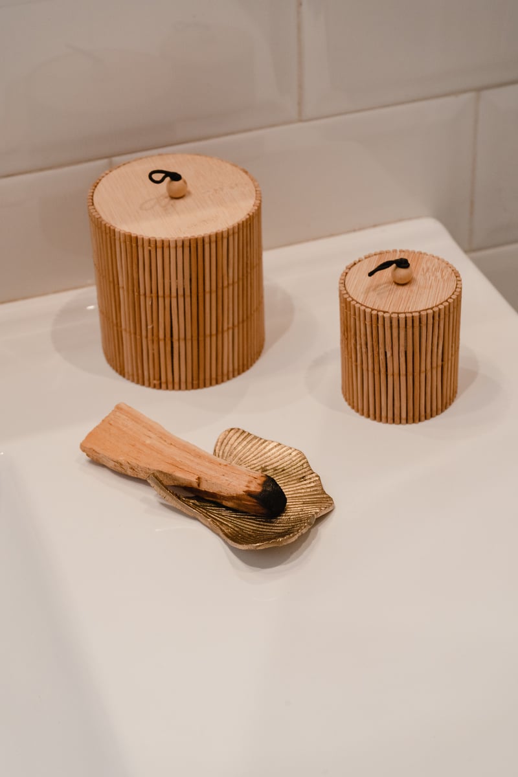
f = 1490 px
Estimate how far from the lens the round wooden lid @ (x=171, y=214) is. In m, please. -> 0.814
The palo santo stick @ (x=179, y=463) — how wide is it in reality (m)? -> 0.024
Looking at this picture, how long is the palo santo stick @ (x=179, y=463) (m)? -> 0.109
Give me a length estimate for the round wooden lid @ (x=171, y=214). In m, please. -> 0.092
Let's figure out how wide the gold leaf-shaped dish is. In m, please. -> 0.058
